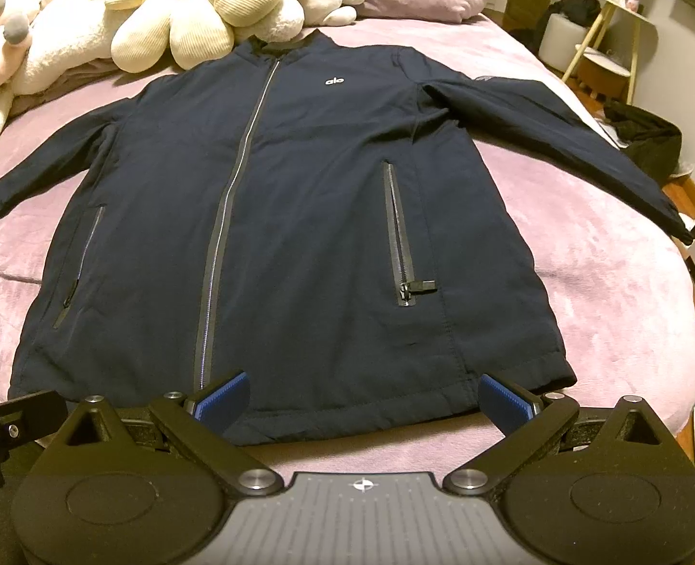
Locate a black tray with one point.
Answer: No black tray in view
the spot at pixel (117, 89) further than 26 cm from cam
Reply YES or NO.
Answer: YES
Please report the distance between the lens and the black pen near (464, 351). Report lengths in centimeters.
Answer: No black pen in this image
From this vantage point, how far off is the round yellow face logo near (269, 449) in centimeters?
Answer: Can't see any round yellow face logo
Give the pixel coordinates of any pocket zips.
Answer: (399, 232)
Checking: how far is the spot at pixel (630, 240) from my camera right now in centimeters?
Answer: About 32 cm
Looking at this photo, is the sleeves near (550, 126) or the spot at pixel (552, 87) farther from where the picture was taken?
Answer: The spot at pixel (552, 87)
